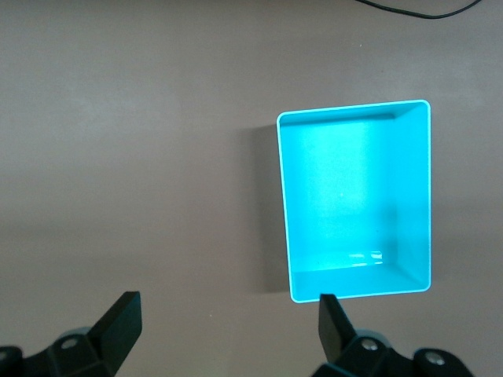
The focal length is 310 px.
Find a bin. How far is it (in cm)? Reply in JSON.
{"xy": [354, 197], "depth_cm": 59.6}
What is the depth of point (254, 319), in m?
0.633
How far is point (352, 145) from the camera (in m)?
0.582
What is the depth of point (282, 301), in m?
0.627
